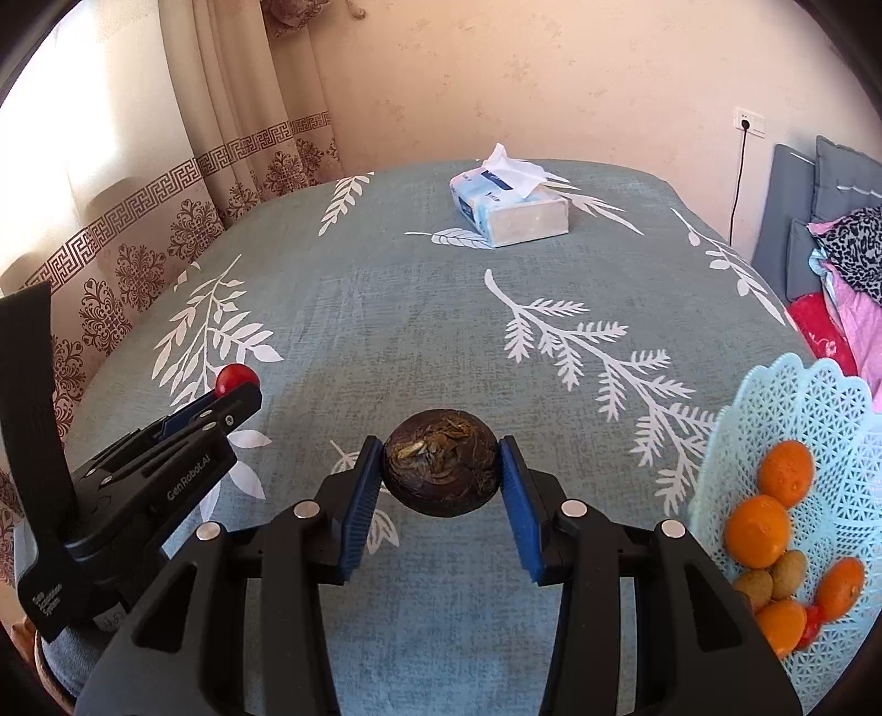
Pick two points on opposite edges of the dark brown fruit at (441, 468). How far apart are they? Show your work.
Real size ~ 3.8 cm
Opposite edges: (441, 408), (441, 517)
Size in the image = 517 - 408 = 109 px
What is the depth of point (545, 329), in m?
0.237
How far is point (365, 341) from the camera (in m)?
0.258
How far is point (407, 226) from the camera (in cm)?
38.3
